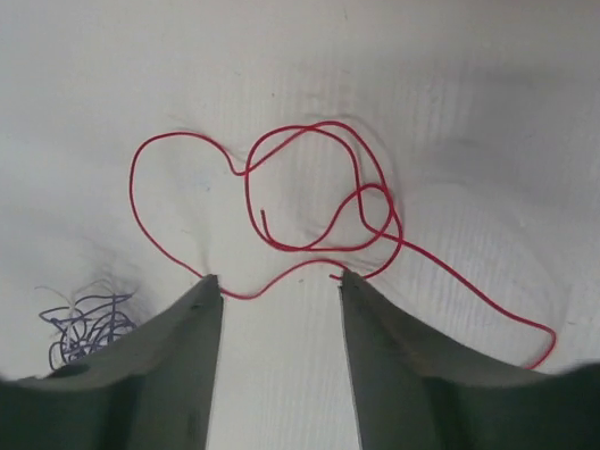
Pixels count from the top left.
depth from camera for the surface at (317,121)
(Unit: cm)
21.9 centimeters
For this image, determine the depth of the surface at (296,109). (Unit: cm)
22.3 centimeters
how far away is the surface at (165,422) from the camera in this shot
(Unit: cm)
7.7 centimeters
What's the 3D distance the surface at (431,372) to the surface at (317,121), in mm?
167 millimeters
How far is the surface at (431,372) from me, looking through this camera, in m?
0.070 meters
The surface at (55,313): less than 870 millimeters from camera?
yes
